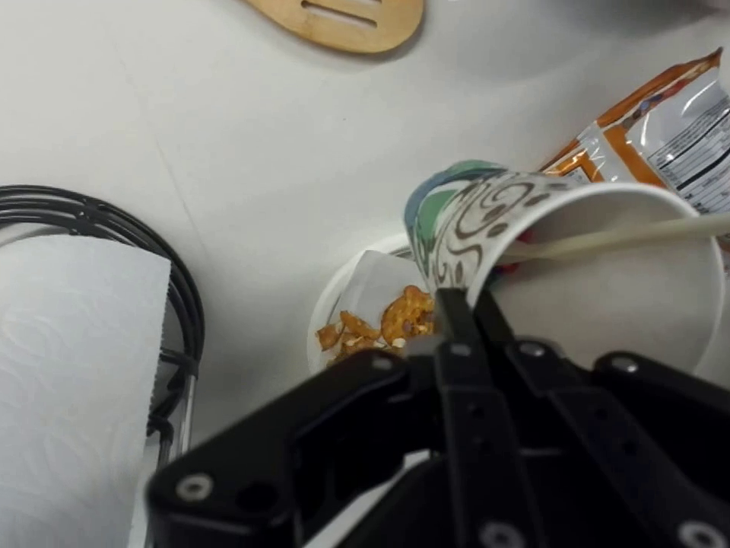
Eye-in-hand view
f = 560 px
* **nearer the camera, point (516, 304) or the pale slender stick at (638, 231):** pale slender stick at (638, 231)
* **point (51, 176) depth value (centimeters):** 29.6
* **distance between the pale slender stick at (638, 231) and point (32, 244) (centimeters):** 25.5
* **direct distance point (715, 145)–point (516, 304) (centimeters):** 16.0
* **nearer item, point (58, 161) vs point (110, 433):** point (110, 433)
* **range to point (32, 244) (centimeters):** 25.9
